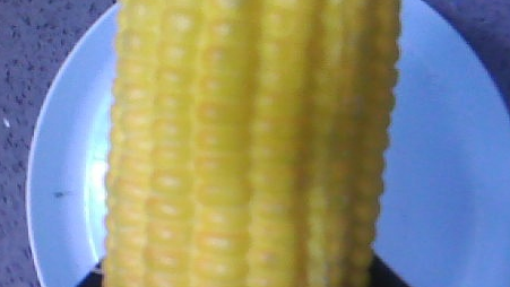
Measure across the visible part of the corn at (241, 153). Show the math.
Physical span ≈ 4.2 cm
Endpoints: (111, 145), (383, 162)
Apparent span = sqrt((383 - 111)^2 + (162 - 145)^2) = 273 px
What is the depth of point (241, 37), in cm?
7.6
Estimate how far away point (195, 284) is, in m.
0.08
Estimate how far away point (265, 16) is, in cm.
7.7
